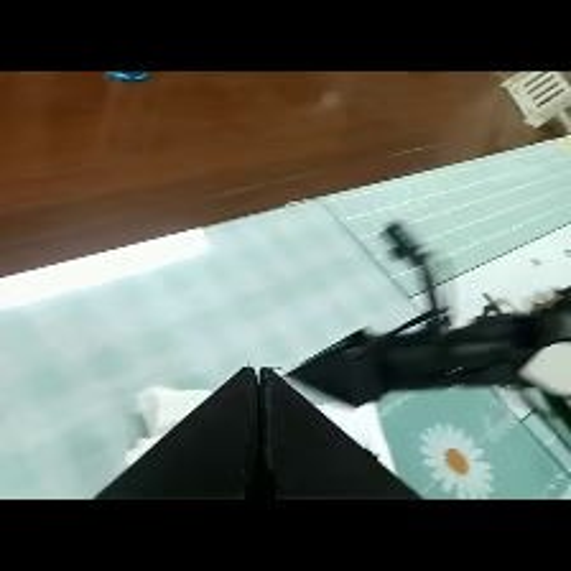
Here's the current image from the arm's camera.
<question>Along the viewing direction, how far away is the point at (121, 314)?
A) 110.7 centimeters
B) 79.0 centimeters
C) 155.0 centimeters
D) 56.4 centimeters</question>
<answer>B</answer>
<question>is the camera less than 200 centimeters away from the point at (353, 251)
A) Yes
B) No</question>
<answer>A</answer>
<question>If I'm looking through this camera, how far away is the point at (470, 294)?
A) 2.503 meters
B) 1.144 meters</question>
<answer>B</answer>
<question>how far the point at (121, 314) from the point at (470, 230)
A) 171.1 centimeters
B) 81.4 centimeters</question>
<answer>B</answer>
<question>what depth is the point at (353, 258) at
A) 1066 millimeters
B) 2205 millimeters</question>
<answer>A</answer>
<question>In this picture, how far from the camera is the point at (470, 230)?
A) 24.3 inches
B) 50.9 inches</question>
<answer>B</answer>
